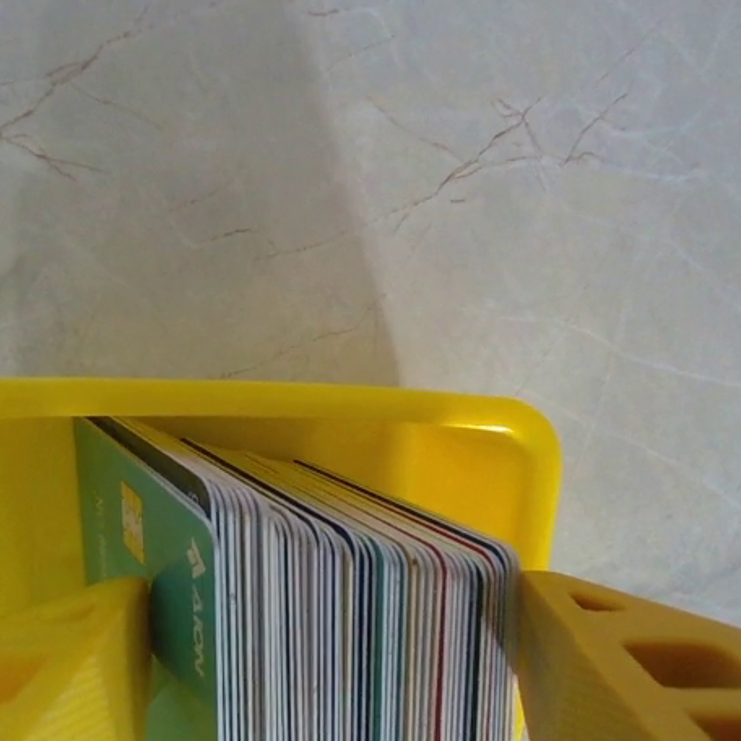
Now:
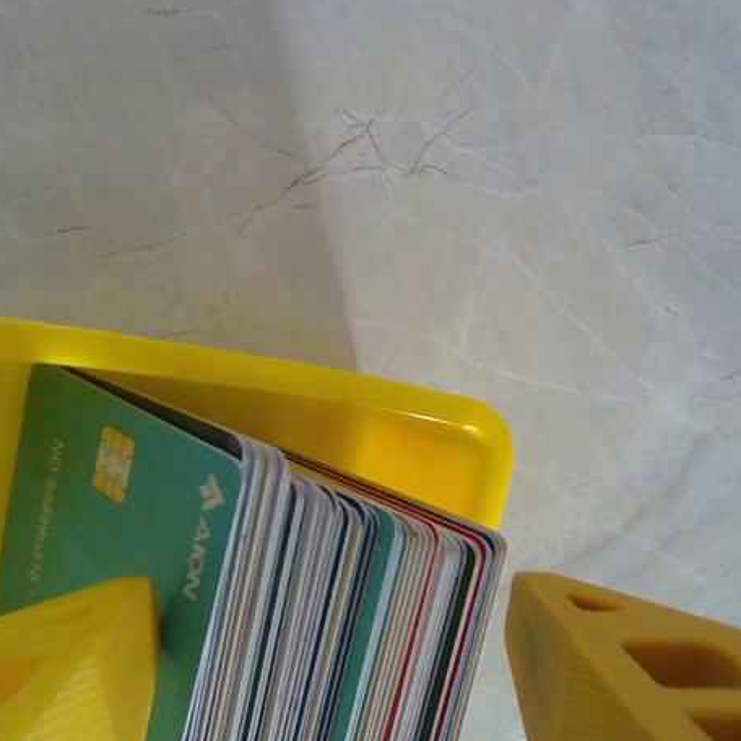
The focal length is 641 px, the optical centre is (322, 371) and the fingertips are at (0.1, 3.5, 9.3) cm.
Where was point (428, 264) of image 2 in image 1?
[585, 254]
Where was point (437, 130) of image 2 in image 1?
[595, 115]
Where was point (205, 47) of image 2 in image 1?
[363, 45]
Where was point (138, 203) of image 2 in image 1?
[298, 204]
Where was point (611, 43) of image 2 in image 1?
out of view
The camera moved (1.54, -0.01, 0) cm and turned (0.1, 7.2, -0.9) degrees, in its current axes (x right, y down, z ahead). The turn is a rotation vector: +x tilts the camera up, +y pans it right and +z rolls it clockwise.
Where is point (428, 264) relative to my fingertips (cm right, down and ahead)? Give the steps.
Match in image 1: (585, 254)
Lens distortion: small
Corrected for the turn = (585, 254) rotated by (-0.1, -7.2, 0.9) degrees = (497, 263)
Disparity in x = 497 - 428 = 69 px
Pixels from centre = 497 - 322 = 175 px
Depth = (focal length * move right - pixels from centre * move ahead) / disparity = (641 * 1.54 - 175 * 0) / 69 = (987.14 - 0) / 69 = 987.14 / 69 = 14.3 cm
Right of the camera = (x - centre x) * depth / focal length = (428 - 322) * 14.3 / 641 = 2.4 cm
Down from the camera = (y - centre y) * depth / focal length = (264 - 371) * 14.3 / 641 = -2.4 cm
From the fingertips = (right, down, depth) - fingertips = (2.4, -2.4, 14.3) - (0.1, 3.5, 9.3) = (2.3, -5.9, 5.0) cm
Between the fingers? no
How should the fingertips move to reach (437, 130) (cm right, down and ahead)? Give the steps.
Match in image 1: (595, 115)
Lens distortion: small
Corrected for the turn = (595, 115) rotated by (-0.1, -7.2, 0.9) degrees = (508, 131)
Disparity in x = 508 - 437 = 71 px
Pixels from centre = 508 - 322 = 186 px
Depth = (focal length * move right - pixels from centre * move ahead) / disparity = (641 * 1.54 - 186 * 0) / 71 = (987.14 - 0) / 71 = 987.14 / 71 = 13.9 cm
Right of the camera = (x - centre x) * depth / focal length = (437 - 322) * 13.9 / 641 = 2.5 cm
Down from the camera = (y - centre y) * depth / focal length = (130 - 371) * 13.9 / 641 = -5.2 cm
From the fingertips = (right, down, depth) - fingertips = (2.5, -5.2, 13.9) - (0.1, 3.5, 9.3) = (2.4, -8.7, 4.6) cm
Between the fingers? no
